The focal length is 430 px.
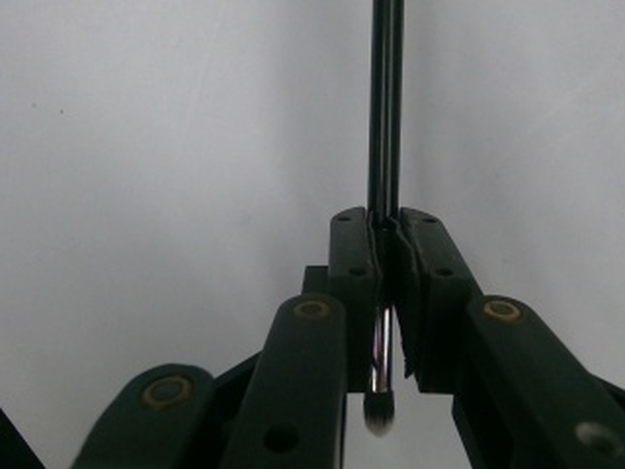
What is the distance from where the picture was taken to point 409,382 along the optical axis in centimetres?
14.8

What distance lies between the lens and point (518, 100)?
0.138m

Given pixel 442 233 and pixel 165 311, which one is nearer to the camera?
pixel 442 233

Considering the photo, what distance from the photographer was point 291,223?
0.467ft

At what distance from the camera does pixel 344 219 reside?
97 mm

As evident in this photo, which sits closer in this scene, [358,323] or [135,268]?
[358,323]

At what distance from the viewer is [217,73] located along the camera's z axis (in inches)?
5.42

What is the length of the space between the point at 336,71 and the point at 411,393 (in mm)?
114

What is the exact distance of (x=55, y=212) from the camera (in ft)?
0.470

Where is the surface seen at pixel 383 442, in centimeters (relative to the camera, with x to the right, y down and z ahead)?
(2.6, 7.5, 15.1)

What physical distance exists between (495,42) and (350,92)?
0.052 metres

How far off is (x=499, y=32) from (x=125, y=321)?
0.157m

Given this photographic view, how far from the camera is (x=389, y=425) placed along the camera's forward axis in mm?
89

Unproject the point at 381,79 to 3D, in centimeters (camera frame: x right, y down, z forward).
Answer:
(1.4, -3.1, 8.3)

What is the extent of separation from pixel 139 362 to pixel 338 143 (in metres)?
0.099

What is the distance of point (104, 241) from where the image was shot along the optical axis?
14.4 centimetres

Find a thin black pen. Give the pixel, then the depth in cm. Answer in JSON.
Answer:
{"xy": [385, 118], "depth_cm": 8.4}
